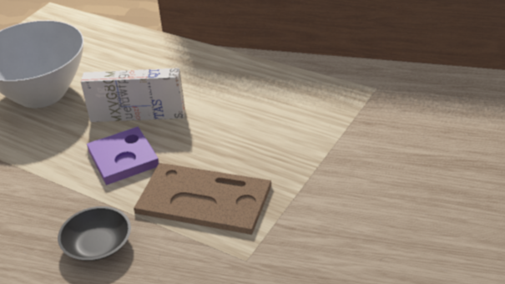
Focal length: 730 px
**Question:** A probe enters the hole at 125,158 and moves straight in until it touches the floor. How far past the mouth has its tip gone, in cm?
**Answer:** approximately 0.6 cm

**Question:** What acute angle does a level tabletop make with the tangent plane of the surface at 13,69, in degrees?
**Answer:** approximately 56°

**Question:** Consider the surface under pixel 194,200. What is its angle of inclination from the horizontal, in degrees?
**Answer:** approximately 0°

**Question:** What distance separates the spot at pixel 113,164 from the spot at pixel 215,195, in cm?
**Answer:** approximately 14.3 cm

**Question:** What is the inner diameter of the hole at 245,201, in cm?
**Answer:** approximately 2.4 cm

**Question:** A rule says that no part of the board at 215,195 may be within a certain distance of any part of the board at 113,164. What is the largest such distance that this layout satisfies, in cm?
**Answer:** approximately 0.3 cm

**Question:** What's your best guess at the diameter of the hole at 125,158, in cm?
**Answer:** approximately 2.8 cm

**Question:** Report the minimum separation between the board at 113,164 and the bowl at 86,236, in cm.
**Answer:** approximately 5.6 cm

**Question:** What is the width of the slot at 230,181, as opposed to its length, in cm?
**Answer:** approximately 1.0 cm

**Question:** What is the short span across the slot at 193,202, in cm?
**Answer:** approximately 2.8 cm

